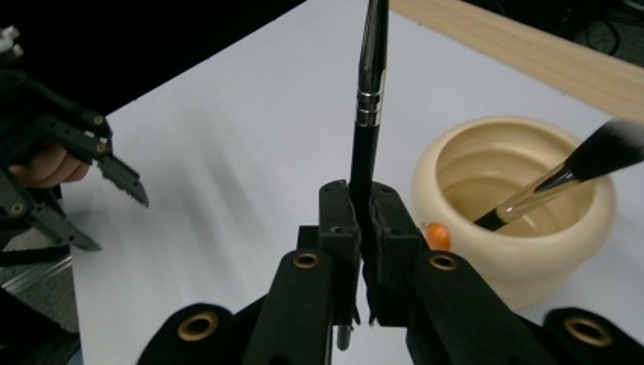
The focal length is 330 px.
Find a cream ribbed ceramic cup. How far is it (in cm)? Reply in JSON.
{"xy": [491, 155], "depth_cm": 23.0}
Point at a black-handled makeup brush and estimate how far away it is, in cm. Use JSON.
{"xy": [611, 149], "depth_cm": 15.0}
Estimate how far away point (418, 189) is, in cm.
19.3
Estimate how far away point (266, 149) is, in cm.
37.6
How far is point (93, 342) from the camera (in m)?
0.29
